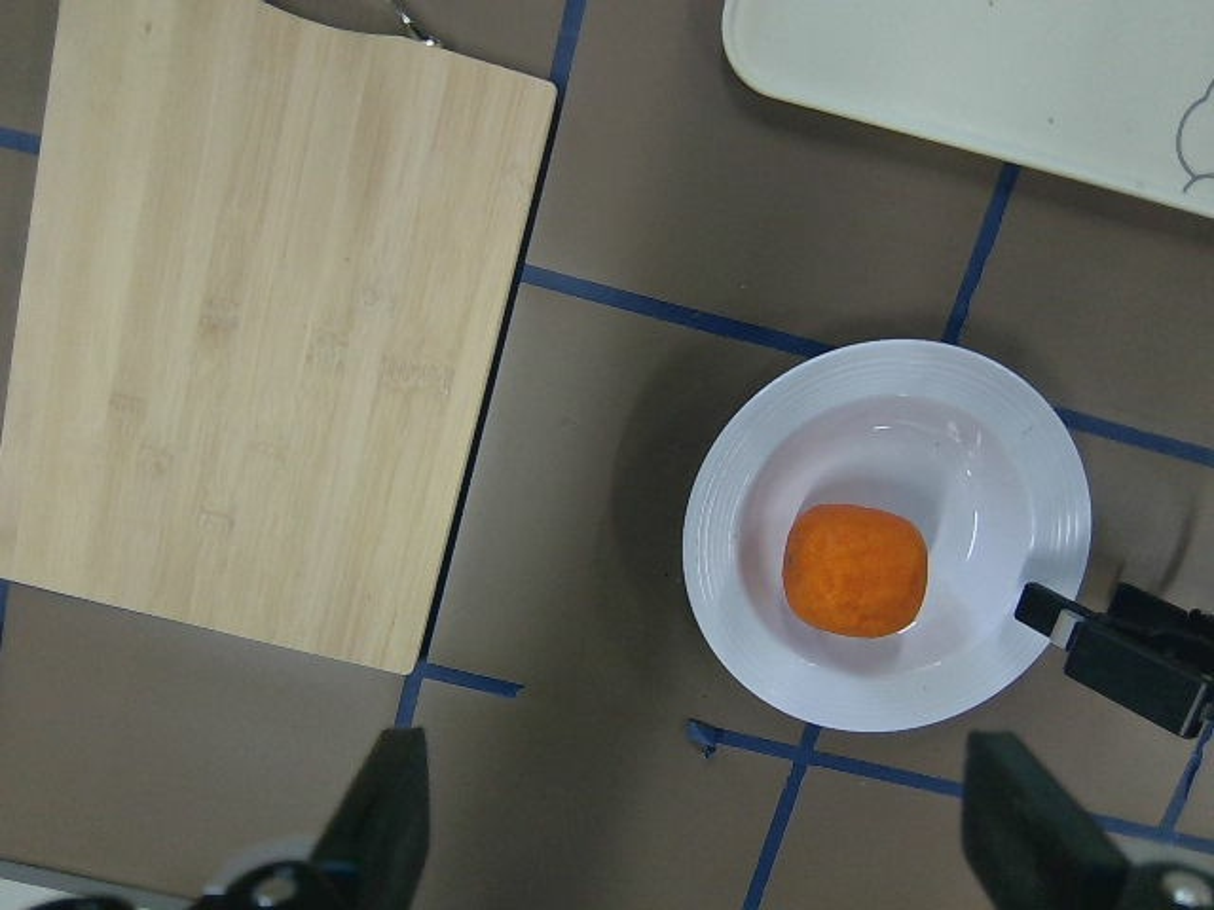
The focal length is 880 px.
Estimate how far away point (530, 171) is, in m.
0.450
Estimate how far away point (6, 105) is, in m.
0.444
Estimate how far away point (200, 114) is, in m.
0.441
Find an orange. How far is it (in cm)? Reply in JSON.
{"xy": [854, 558], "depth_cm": 44.9}
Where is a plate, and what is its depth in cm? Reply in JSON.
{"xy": [924, 431], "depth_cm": 48.1}
